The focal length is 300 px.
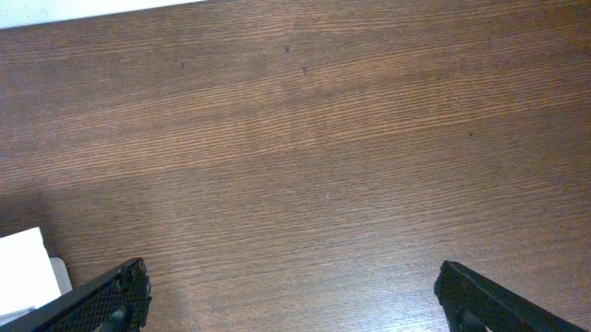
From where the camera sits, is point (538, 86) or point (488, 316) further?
point (538, 86)

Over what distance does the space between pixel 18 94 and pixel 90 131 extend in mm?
74

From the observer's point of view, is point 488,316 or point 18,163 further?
point 18,163

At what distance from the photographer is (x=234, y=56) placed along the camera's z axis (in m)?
0.272

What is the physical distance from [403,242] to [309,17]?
22.1cm

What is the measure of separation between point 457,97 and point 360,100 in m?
0.090

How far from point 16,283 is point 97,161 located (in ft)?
0.375

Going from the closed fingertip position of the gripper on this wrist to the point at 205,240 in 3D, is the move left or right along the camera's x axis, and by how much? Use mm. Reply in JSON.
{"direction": "left", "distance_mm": 77}

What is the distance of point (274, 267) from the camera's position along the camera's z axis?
263 mm

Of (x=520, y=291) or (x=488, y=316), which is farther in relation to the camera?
(x=520, y=291)

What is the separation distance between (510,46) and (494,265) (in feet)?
0.663

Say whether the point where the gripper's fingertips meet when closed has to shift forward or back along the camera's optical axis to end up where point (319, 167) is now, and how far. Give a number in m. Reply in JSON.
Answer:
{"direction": "forward", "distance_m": 0.173}

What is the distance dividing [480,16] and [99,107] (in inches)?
14.24

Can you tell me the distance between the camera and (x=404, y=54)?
27.5 cm

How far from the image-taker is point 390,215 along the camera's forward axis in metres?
0.267

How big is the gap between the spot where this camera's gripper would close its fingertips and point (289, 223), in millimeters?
171

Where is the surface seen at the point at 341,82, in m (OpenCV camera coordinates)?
(0.044, -0.075, 0.273)

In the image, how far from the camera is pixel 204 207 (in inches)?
10.43

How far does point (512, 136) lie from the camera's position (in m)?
0.272

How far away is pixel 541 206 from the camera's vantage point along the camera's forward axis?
269mm

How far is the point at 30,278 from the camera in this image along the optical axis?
244 millimetres

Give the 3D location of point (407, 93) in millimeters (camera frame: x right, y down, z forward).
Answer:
(105, -65, 273)

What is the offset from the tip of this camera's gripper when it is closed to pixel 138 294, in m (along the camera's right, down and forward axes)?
(-0.046, 0.004, -0.006)

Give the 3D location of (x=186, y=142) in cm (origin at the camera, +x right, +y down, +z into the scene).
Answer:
(-9.5, -2.0, 26.8)

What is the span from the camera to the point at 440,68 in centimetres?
27.5
